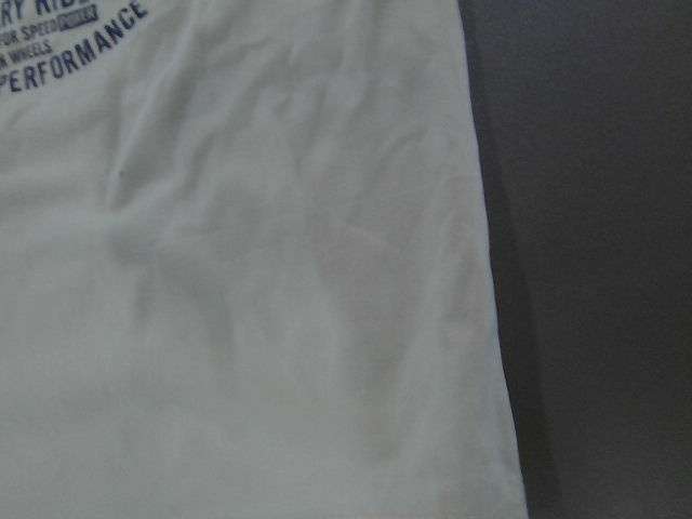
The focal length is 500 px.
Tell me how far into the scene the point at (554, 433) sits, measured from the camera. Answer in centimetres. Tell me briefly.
Maybe 18.7 cm.
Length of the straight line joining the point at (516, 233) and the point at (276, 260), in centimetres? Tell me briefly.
About 9.4 cm.
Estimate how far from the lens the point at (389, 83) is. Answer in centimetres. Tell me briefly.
Depth: 19.3 cm.
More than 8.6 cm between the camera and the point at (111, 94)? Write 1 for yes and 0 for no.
1
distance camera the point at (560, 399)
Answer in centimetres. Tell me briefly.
18.6 cm or so.
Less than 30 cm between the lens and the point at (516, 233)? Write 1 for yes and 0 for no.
1
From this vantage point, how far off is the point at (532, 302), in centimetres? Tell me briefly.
About 18.7 cm from the camera.
